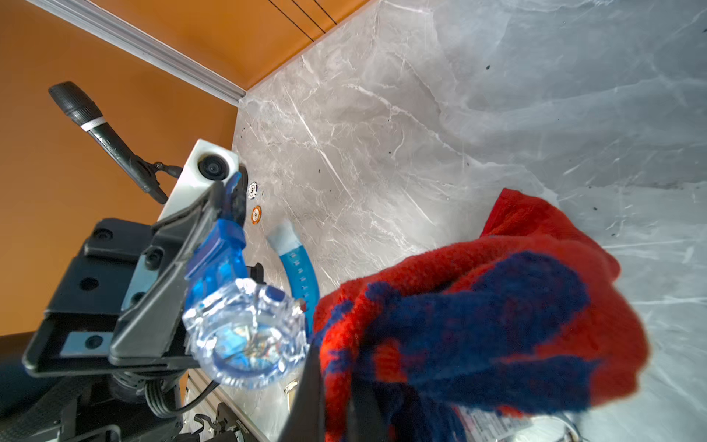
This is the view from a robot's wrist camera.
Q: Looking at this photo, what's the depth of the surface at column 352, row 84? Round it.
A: Its depth is about 42 centimetres.
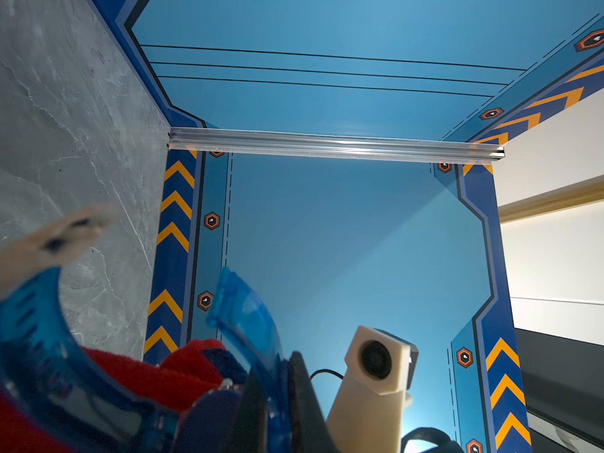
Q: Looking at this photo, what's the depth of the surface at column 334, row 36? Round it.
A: Its depth is about 44 centimetres.
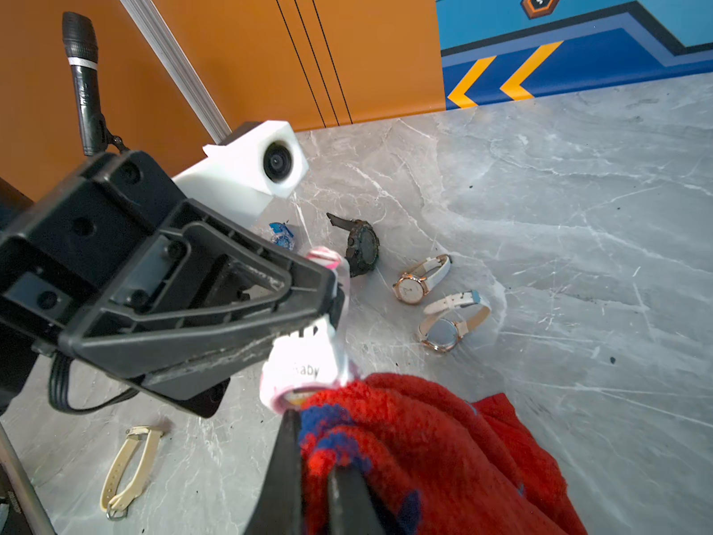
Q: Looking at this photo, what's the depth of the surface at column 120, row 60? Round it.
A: Its depth is about 60 centimetres.
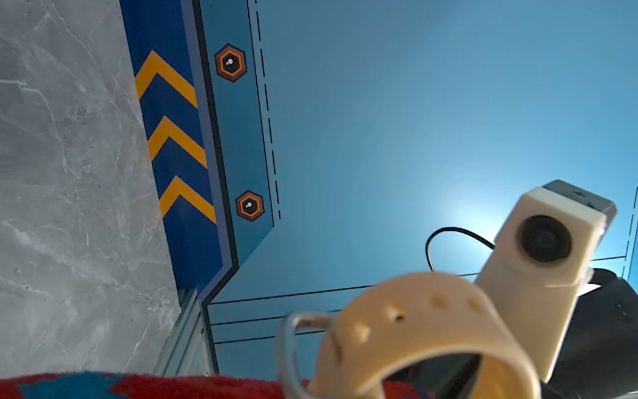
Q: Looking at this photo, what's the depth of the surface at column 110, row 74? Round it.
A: Its depth is about 43 centimetres.
